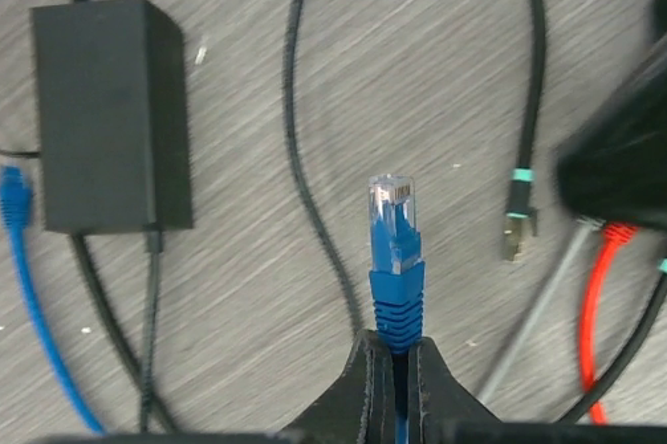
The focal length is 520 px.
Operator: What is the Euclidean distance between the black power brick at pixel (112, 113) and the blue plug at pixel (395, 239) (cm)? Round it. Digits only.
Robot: 19
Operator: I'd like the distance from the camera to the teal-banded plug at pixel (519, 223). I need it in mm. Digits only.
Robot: 232
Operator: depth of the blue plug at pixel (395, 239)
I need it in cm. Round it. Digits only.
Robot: 12
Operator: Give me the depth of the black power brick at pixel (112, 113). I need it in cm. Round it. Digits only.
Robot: 23
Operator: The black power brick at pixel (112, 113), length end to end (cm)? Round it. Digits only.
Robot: 11
